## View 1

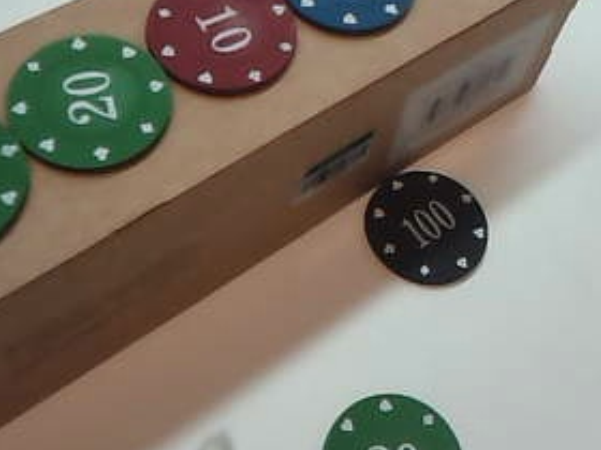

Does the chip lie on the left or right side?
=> right
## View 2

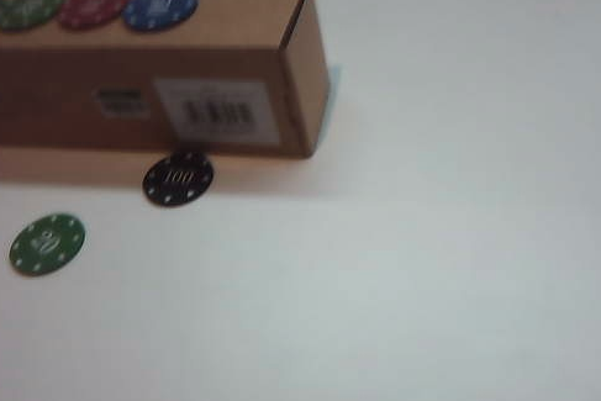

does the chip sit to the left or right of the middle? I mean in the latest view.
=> left
